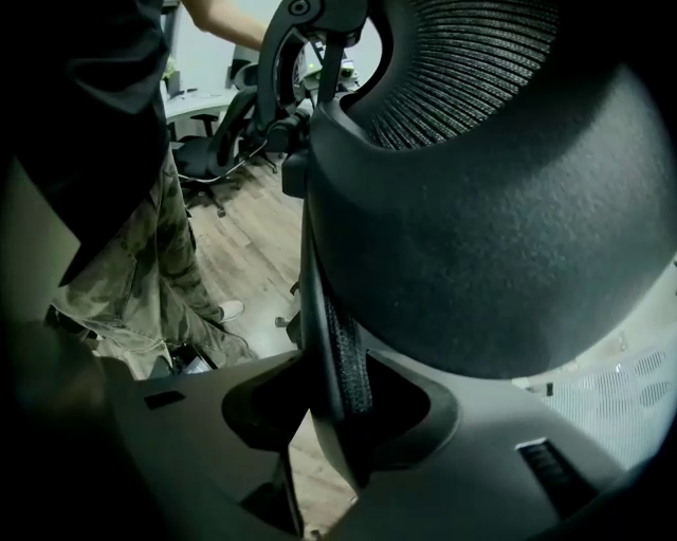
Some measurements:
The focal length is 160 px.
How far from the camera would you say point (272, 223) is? About 1.261 meters.
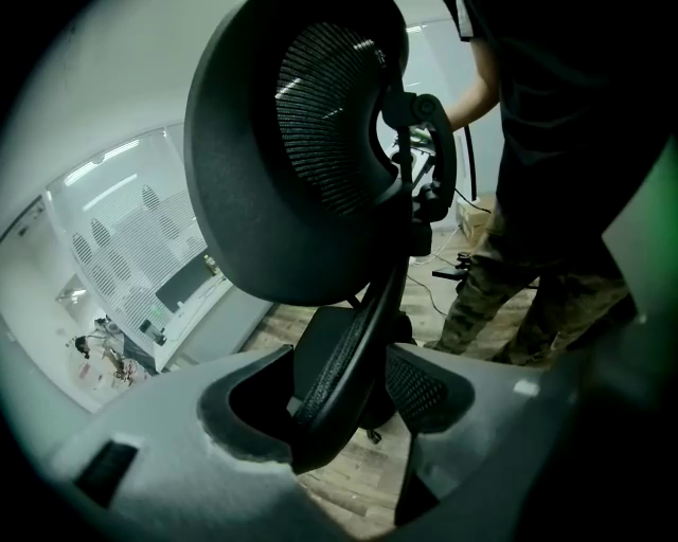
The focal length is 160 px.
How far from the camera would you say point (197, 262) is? About 1.214 meters.
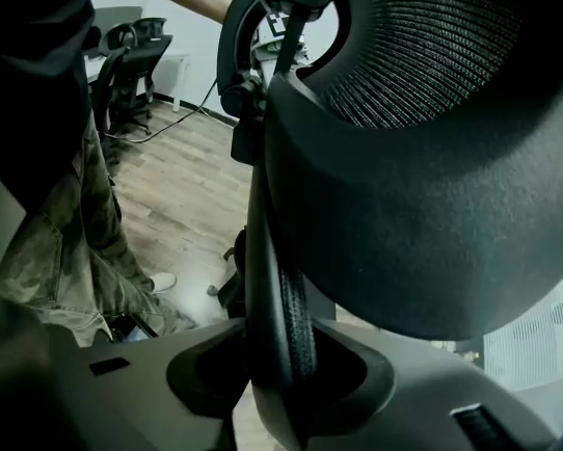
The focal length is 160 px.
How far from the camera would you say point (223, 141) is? About 1.634 meters.
